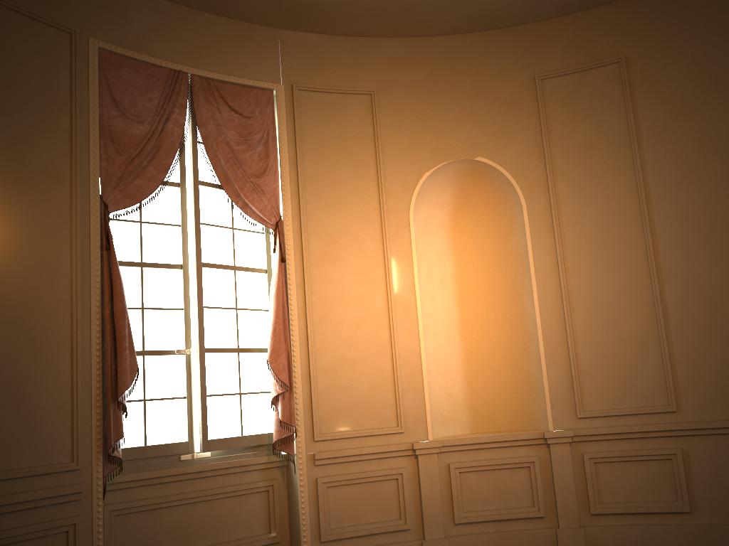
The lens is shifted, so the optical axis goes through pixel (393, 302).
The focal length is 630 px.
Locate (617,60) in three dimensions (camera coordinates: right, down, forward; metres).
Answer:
(1.79, -1.93, 5.04)

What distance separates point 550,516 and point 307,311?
2403mm

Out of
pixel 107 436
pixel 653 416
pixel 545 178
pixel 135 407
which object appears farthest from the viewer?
pixel 545 178

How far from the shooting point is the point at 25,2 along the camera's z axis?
3.90 m

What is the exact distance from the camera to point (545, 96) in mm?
5213

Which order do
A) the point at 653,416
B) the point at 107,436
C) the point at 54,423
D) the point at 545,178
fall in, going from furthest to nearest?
the point at 545,178 → the point at 653,416 → the point at 107,436 → the point at 54,423

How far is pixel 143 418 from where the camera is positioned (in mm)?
4256

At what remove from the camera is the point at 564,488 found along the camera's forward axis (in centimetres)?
473

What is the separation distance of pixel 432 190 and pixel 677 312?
2184 mm

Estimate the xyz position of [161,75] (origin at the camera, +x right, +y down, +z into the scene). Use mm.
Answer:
(-1666, -1630, 4539)

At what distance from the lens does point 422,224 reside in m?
5.42

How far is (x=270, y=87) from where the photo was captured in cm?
498

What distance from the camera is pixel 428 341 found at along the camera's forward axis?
5.21m

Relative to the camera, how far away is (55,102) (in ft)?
13.0

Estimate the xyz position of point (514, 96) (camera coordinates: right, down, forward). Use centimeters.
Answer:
(101, -172, 527)

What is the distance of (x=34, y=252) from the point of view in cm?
372

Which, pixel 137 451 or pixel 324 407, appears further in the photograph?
pixel 324 407

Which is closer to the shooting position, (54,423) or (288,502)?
(54,423)

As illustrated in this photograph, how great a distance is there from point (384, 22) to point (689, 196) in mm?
2767

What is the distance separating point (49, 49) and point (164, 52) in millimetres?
803

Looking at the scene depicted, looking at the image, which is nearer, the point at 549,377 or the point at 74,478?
the point at 74,478

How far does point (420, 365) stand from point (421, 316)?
1.39 feet

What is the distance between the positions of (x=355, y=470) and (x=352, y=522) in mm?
364
